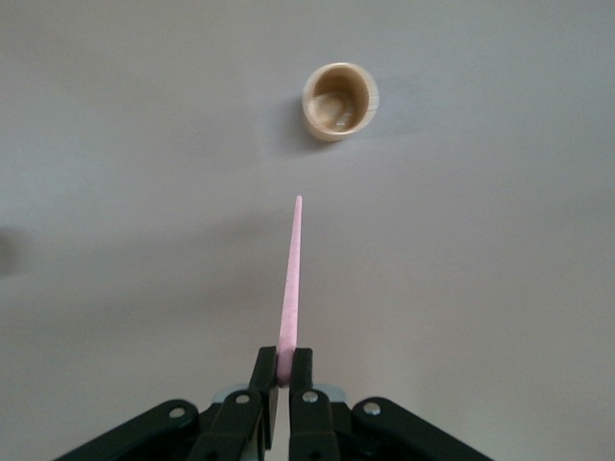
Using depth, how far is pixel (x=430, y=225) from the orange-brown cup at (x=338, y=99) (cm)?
Around 24.0 cm
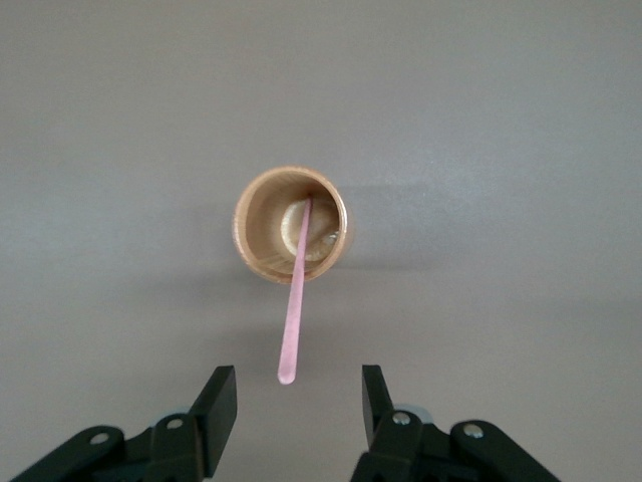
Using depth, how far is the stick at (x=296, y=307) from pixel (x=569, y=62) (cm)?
Around 34.5 cm
